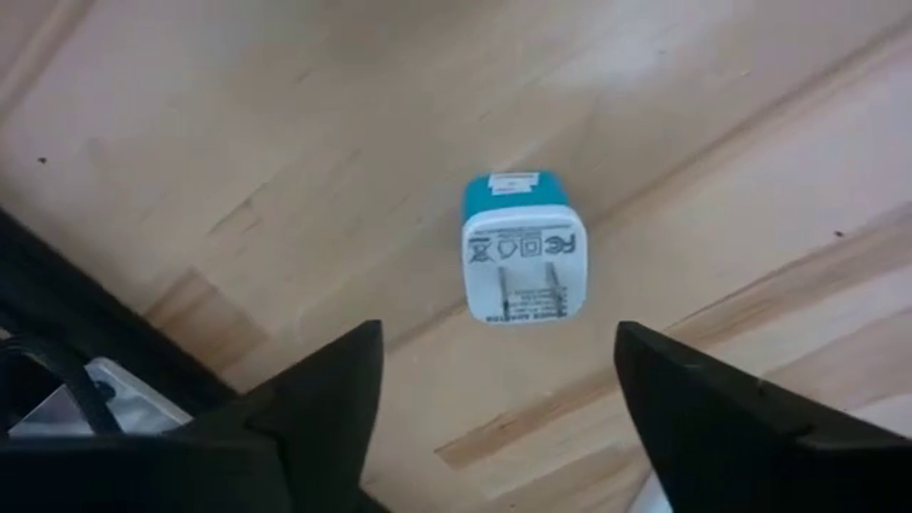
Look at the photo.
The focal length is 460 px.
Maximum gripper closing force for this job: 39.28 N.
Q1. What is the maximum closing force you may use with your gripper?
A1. 39.28 N.

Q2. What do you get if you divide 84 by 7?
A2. Dividing 84 by 7 gives 12.

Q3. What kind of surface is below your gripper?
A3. A light wooden surface.

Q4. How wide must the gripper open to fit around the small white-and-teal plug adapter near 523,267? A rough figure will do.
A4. 4 cm

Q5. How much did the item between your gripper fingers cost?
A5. Can't tell from the photo.

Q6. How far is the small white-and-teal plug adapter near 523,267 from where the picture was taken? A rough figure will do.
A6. 17 cm

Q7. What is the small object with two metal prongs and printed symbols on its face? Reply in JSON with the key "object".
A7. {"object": "USB wall charger"}

